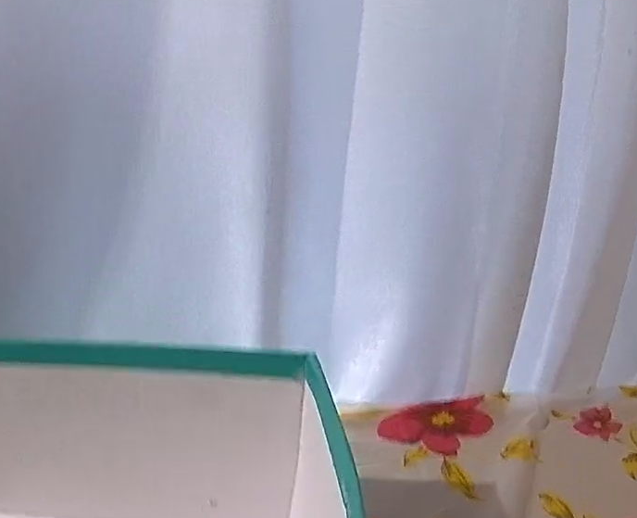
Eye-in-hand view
please estimate depth for the spot at column 79, row 441
(Unit: inches) Leave out the unit.
12.9
please estimate depth for the spot at column 145, row 453
(Unit: inches) Leave out the unit.
13.1
please estimate depth for the spot at column 10, row 264
(Unit: inches) Leave out the unit.
15.7
please estimate depth for the spot at column 72, row 33
(Unit: inches) Leave out the unit.
14.3
please estimate depth for the spot at column 144, row 55
(Unit: inches) Leave out the unit.
14.9
please estimate depth for the spot at column 29, row 461
(Unit: inches) Leave out the unit.
12.9
